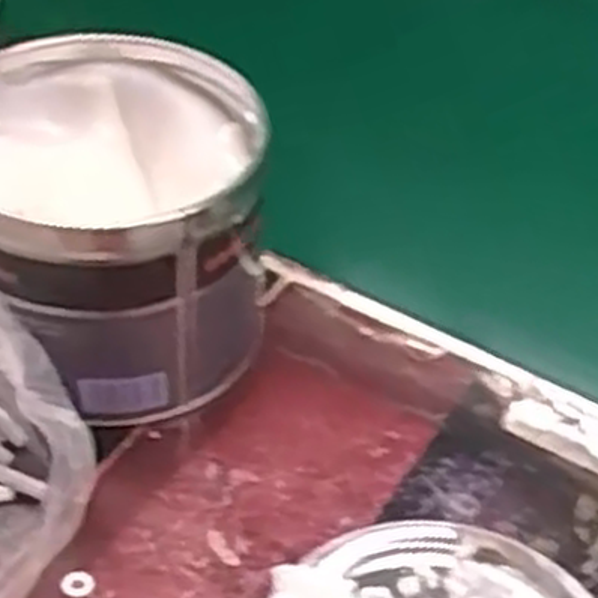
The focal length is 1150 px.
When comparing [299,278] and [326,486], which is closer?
[326,486]

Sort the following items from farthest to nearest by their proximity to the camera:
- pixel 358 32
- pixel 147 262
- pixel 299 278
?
pixel 358 32
pixel 299 278
pixel 147 262

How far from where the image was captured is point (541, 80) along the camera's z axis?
95.6cm

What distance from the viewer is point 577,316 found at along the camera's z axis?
3.543 ft

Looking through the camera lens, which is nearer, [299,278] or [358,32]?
[299,278]

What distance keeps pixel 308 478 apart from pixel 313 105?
71.8cm

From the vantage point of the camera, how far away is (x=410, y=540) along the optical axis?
430mm

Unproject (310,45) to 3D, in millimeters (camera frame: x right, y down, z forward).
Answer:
(10, -221, 1060)

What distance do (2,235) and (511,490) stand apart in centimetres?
21.8

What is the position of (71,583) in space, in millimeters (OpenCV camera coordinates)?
(-82, 103, 408)

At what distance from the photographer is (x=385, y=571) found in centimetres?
41.9

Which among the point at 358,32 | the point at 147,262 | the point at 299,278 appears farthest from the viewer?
the point at 358,32

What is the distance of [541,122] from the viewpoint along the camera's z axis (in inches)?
38.82

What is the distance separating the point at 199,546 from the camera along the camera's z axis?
0.429 metres

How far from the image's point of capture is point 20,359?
410mm

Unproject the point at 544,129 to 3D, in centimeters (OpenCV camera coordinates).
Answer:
(20.5, -13.9, 99.1)

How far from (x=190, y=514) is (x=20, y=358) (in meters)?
0.089

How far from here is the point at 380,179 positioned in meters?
1.106

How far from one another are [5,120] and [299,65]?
63.6 cm

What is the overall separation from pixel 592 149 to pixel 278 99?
31.6 centimetres

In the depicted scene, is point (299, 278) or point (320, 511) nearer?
point (320, 511)

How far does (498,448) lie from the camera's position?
474 millimetres

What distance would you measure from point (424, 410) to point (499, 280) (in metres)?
0.636
